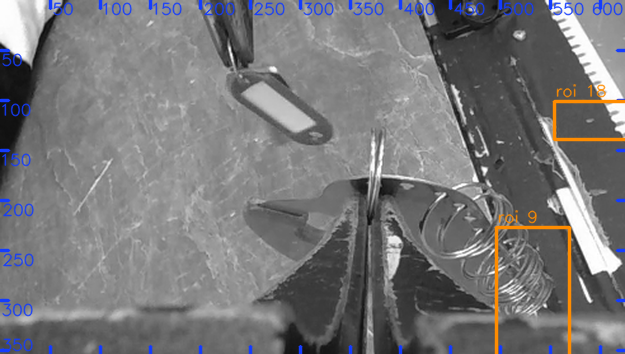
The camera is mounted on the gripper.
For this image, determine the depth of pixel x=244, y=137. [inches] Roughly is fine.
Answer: Roughly 22 inches
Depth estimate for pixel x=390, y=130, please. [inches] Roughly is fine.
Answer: Roughly 20 inches
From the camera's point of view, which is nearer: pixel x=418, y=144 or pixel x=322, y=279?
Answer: Pixel x=322, y=279
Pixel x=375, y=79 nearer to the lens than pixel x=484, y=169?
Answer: No
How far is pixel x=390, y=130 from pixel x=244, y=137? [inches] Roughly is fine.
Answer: Roughly 6 inches
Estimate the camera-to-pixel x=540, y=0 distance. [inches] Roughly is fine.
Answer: Roughly 19 inches
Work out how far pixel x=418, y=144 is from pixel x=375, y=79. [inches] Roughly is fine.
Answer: Roughly 4 inches
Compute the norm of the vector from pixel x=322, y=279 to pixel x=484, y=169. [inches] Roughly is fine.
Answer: Roughly 15 inches
